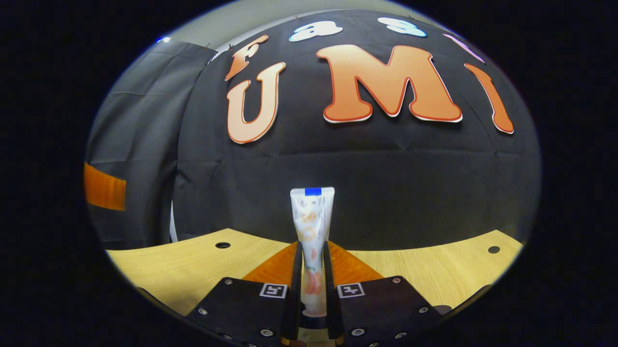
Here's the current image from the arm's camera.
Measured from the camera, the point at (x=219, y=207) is 490 mm away.
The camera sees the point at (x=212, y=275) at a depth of 226 mm.
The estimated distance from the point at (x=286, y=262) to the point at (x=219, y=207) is 504 mm.
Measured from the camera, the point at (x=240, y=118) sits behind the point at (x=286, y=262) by 357 mm.
